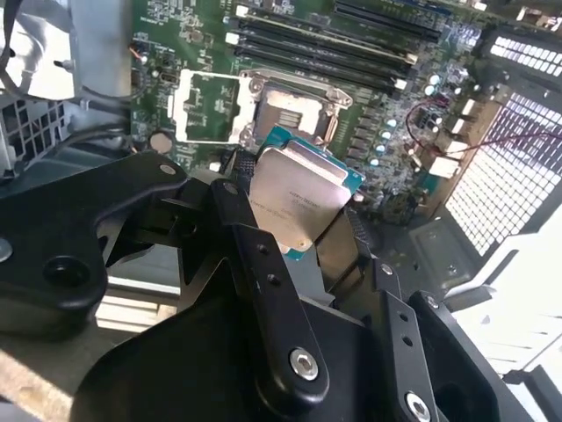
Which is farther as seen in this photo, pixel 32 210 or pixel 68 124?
pixel 68 124

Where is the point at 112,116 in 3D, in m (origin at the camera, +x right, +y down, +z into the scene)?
(-0.163, -0.091, 0.336)

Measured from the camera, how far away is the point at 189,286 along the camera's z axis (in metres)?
0.101

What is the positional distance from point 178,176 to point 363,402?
0.247 feet

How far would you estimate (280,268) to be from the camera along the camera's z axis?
8.5 centimetres

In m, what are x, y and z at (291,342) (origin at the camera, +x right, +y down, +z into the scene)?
(0.002, 0.025, 0.065)

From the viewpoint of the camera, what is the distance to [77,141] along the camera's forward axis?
34.5 centimetres

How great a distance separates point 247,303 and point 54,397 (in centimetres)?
3.6

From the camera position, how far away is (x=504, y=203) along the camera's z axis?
26.2 centimetres

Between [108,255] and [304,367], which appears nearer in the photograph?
[304,367]

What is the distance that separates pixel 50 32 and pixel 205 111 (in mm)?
132

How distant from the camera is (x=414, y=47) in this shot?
28.7cm

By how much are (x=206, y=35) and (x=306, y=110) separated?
0.341 ft

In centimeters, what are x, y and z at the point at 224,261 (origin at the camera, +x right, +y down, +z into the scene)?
(-1.4, 1.3, 8.9)

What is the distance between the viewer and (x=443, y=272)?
0.284 meters

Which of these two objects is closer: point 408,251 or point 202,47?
point 202,47

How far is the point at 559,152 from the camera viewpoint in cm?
22.7

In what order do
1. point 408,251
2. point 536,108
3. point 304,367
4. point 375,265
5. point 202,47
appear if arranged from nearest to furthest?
1. point 304,367
2. point 375,265
3. point 536,108
4. point 202,47
5. point 408,251

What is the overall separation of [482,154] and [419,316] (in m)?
0.240

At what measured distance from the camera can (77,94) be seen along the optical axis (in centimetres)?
23.2

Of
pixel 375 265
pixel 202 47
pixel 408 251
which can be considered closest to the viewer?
pixel 375 265

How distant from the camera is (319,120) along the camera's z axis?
0.319 metres
